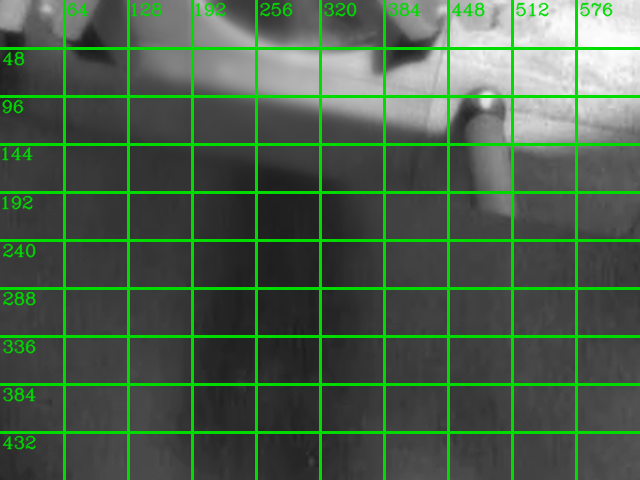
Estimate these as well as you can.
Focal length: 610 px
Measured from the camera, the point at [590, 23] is 0.707 m away.
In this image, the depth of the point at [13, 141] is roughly 0.554 m.
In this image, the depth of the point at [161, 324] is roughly 0.464 m.
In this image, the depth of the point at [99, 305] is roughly 0.466 m.
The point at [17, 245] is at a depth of 0.485 m.
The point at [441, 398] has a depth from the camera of 0.466 m.
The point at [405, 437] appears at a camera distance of 0.443 m.
